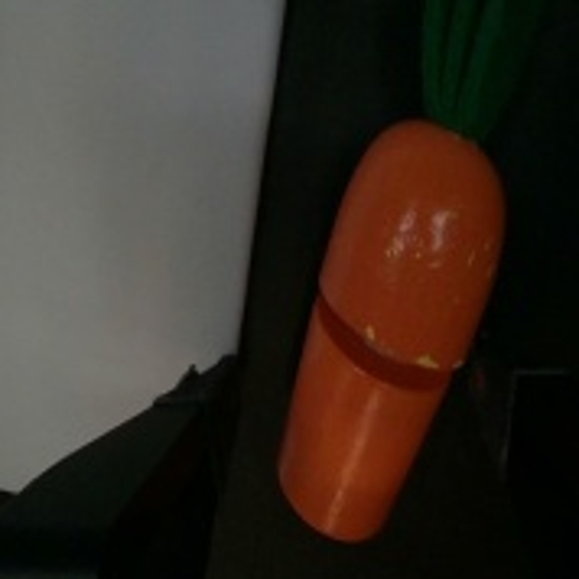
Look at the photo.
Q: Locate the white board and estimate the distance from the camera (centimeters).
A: x=95, y=144, 13 cm
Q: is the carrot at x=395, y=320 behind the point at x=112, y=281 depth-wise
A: No
